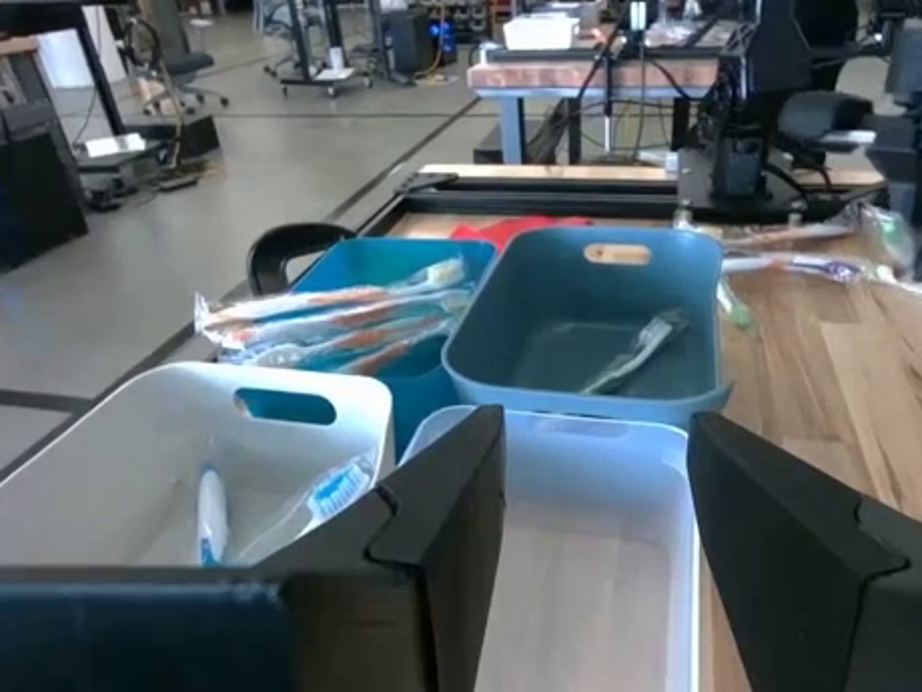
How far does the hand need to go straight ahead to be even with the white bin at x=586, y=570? 0.153 m more.
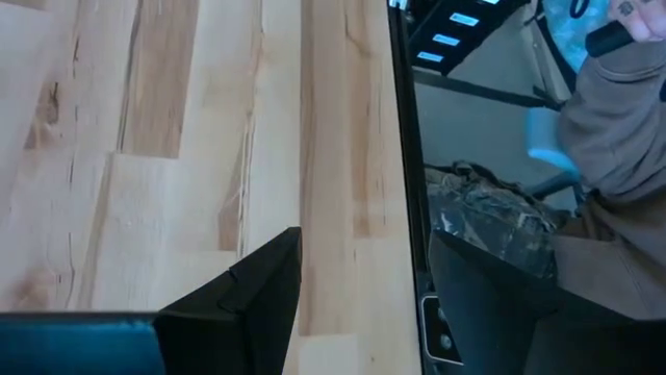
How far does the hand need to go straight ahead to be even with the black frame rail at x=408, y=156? 0.196 m more.
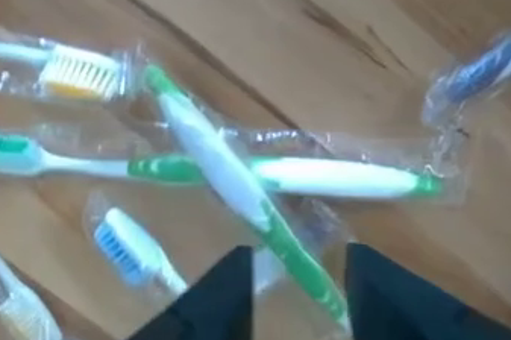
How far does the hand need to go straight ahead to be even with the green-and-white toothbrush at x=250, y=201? 0.069 m more.
